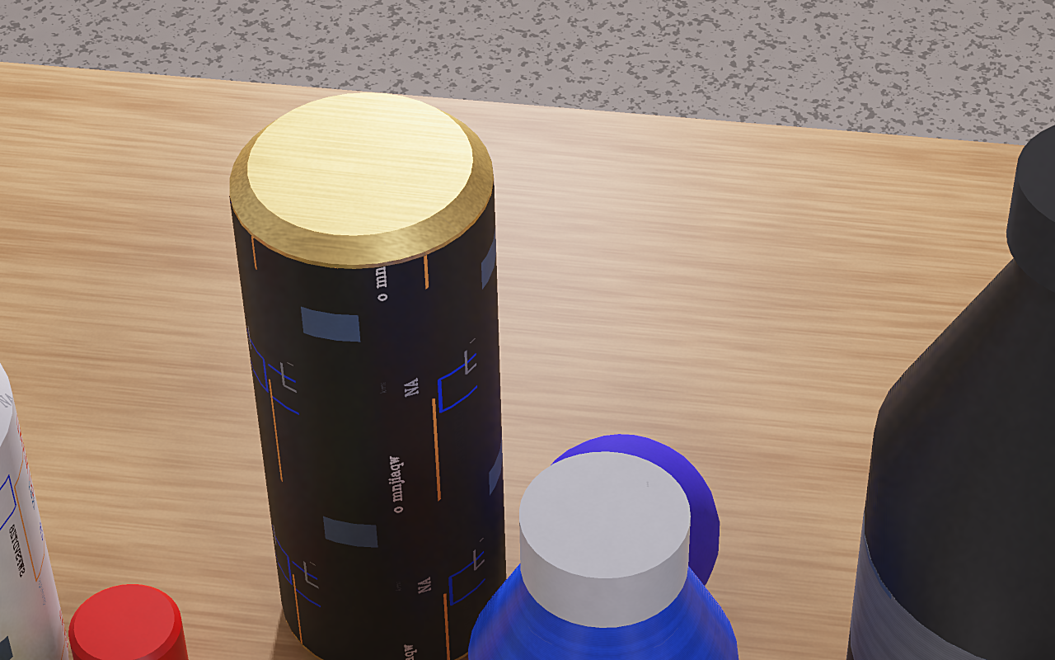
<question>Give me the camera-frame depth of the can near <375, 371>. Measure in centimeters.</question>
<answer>48.5 centimetres.</answer>
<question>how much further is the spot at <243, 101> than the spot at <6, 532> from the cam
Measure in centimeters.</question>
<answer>21.3 centimetres.</answer>
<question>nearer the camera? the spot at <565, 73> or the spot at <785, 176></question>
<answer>The spot at <785, 176>.</answer>
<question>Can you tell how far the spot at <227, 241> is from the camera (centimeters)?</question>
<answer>66.9 centimetres.</answer>
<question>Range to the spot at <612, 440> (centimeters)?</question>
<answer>55.1 centimetres.</answer>
